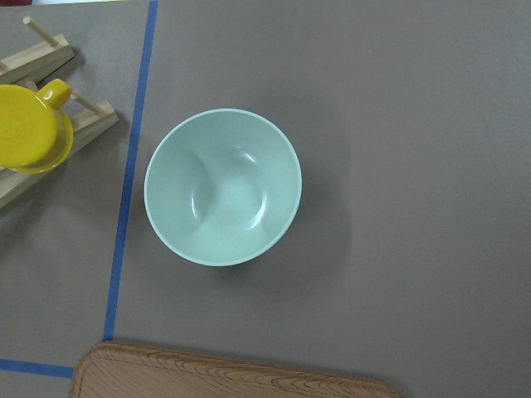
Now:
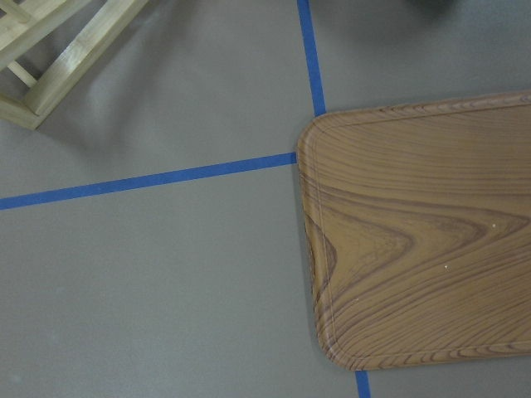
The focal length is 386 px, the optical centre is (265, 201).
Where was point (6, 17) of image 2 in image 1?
out of view
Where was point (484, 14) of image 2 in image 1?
[270, 284]
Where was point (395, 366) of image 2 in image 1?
out of view
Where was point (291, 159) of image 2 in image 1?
[70, 375]
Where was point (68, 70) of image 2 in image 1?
out of view
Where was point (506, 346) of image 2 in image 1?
out of view
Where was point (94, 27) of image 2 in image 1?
out of view
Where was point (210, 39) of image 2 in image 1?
[41, 248]
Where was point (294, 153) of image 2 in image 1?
[73, 370]
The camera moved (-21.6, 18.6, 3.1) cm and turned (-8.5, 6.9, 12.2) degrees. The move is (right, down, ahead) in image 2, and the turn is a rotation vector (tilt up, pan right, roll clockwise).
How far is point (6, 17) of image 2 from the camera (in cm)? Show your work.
Same point in image 1: out of view, so can't triangulate
Depth by eye ≈ 25.7 cm
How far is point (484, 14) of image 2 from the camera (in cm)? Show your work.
Same point in image 1: (270, 284)
Lens distortion: small
Without the rotation = (270, 284) rotated by (8.5, -6.9, -12.2) degrees = (235, 228)
Parallax in x = 235 − 484 = -249 px
Pixels from centre = 235 − 265 = -30 px
Depth = (focal length × move right − pixels from centre × move ahead) ÷ parallax = (386 × (-21.6) − (-30) × 3.1) ÷ (-249) = (-8337.6 − (-93)) ÷ (-249) = -8244.6 ÷ (-249) = 33.1 cm
